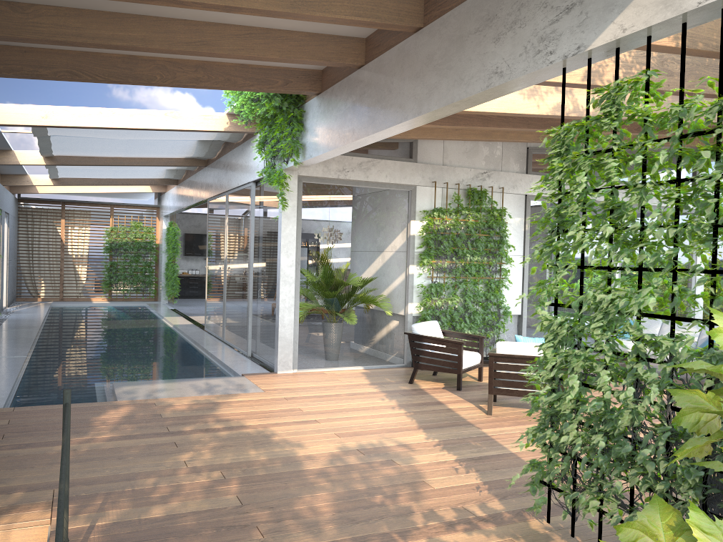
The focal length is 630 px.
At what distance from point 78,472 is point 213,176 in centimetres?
886

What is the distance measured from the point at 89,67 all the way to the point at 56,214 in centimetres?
1546

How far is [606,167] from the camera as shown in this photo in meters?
3.21

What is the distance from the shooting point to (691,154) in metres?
2.91

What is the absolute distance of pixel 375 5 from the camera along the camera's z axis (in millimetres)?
4877

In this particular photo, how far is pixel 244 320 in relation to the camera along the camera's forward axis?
10.1m

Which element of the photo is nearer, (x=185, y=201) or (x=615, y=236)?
(x=615, y=236)

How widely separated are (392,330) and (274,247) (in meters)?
2.08

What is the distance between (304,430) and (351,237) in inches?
146

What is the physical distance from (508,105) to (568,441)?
4.71 metres

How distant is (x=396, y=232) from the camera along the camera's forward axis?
9164mm

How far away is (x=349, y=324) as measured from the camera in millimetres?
8904

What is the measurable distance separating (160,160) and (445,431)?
9.46m

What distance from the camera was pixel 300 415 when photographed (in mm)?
6234

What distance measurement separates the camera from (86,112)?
8.56m

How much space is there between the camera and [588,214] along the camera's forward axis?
341 centimetres

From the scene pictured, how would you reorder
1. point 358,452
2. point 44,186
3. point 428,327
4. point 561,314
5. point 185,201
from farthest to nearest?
1. point 44,186
2. point 185,201
3. point 428,327
4. point 358,452
5. point 561,314

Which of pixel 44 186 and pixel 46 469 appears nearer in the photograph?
pixel 46 469

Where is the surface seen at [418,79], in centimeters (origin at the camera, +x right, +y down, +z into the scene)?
(46, -153, 506)

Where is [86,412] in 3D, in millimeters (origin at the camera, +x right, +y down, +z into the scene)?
(-2647, 1365, 6101)

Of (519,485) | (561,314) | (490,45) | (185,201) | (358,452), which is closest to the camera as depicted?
(561,314)

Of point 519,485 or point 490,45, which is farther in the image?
point 519,485

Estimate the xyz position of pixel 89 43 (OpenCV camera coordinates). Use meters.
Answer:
(-2.19, -1.83, 5.10)
